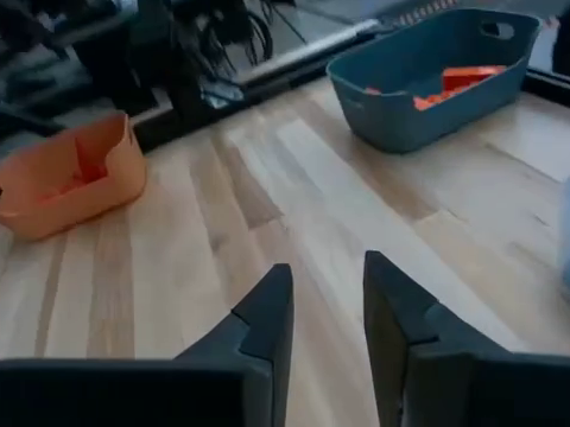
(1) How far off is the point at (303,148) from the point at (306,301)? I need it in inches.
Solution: 9.4 in
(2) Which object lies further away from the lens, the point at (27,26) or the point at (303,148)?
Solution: the point at (303,148)
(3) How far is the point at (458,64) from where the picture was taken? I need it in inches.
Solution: 20.4 in
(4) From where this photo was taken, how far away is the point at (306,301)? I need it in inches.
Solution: 12.4 in
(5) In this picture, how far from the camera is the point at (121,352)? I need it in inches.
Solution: 12.7 in
